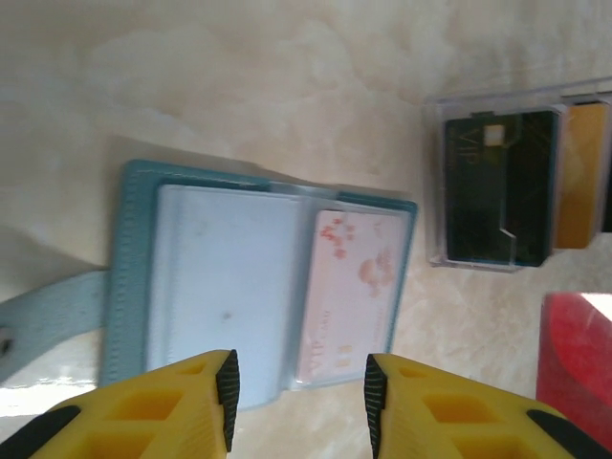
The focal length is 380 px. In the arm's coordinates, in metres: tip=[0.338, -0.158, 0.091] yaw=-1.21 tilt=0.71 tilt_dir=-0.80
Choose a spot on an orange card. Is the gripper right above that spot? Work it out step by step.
Orange card: pixel (581, 177)
Where the gripper would land: (195, 295)
Gap right in the image ≈ 0.216 m
Gap up in the image ≈ 0.043 m
Image right, in the arm's axes = (cos(yaw), sin(yaw)) = (cos(-1.21), sin(-1.21)) = (0.353, -0.936)
Image up, in the arm's axes = (-sin(yaw), cos(yaw)) = (0.936, 0.353)
Move = gap right × image right + gap up × image up = 0.216 × (0.353, -0.936) + 0.043 × (0.936, 0.353) = (0.116, -0.187) m
Goal = tip + move = (0.338, -0.158) + (0.116, -0.187) = (0.454, -0.345) m
Distance to move = √(0.116² + (-0.187)²) = 0.220 m
Lined up (within 0.02 m)? 0.220 ≥ 0.02, so no
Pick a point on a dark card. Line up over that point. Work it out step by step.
Dark card: pixel (497, 186)
Where the gripper would land: (195, 295)
Gap right in the image ≈ 0.167 m
Gap up in the image ≈ 0.037 m
Image right, in the arm's axes = (cos(yaw), sin(yaw)) = (cos(-1.21), sin(-1.21)) = (0.353, -0.936)
Image up, in the arm's axes = (-sin(yaw), cos(yaw)) = (0.936, 0.353)
Move = gap right × image right + gap up × image up = 0.167 × (0.353, -0.936) + 0.037 × (0.936, 0.353) = (0.094, -0.143) m
Goal = tip + move = (0.338, -0.158) + (0.094, -0.143) = (0.432, -0.301) m
Distance to move = √(0.094² + (-0.143)²) = 0.171 m
Lined up already (within 0.02 m)? 0.171 ≥ 0.02, so no
